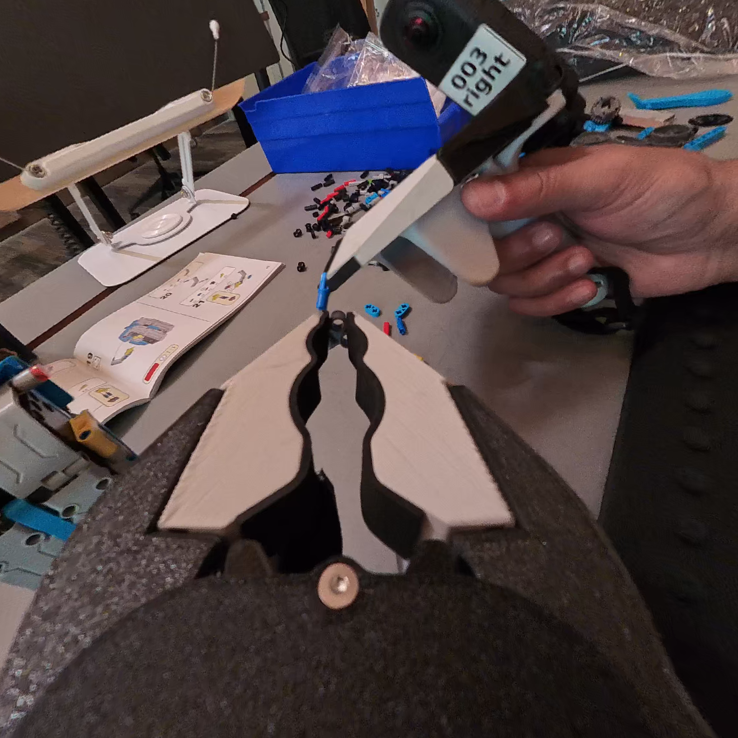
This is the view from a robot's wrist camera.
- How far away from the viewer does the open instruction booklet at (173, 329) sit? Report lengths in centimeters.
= 32
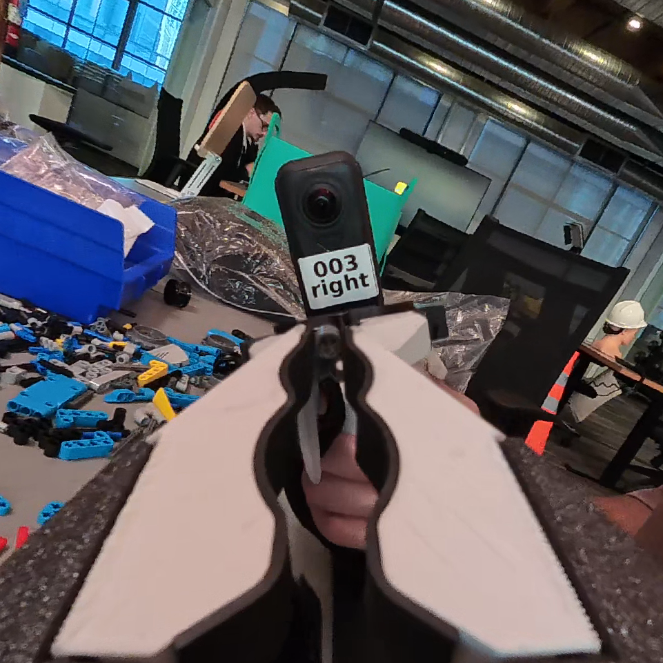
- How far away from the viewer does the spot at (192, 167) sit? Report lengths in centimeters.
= 248
